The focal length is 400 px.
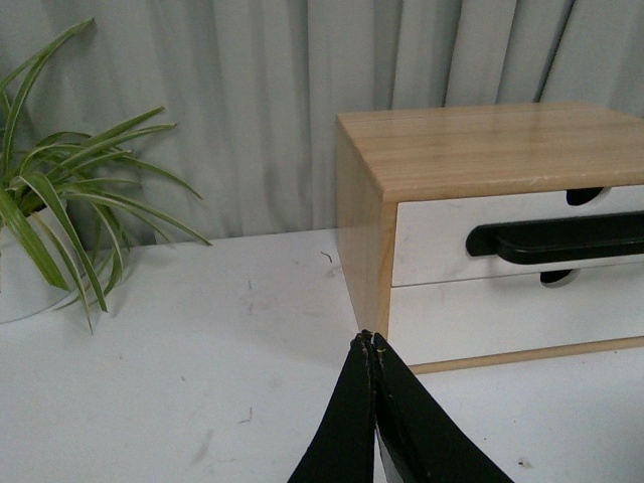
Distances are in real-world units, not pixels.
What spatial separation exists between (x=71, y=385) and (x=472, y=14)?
25.43 inches

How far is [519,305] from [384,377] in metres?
0.339

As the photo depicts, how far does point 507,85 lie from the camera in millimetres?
583

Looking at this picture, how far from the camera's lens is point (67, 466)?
0.338 meters

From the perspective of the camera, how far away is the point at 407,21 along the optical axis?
0.516 metres

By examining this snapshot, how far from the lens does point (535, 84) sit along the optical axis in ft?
1.918

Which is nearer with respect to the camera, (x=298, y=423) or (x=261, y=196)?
(x=298, y=423)

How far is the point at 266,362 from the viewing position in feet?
1.426

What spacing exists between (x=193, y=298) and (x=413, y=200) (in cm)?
34.8

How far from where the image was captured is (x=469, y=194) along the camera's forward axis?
0.306 metres

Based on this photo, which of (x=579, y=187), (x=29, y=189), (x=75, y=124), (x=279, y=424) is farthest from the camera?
(x=75, y=124)

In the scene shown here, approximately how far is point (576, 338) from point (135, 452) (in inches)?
17.16

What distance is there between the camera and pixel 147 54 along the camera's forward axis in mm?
505

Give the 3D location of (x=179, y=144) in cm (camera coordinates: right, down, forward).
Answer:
(-20.3, -14.7, 57.1)

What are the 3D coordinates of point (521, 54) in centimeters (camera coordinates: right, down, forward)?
(28.1, -27.0, 55.8)

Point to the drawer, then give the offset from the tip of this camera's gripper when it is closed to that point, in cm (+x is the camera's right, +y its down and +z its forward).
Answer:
(432, 235), offset (7.9, -3.0, 21.8)

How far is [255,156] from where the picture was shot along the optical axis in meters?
0.598
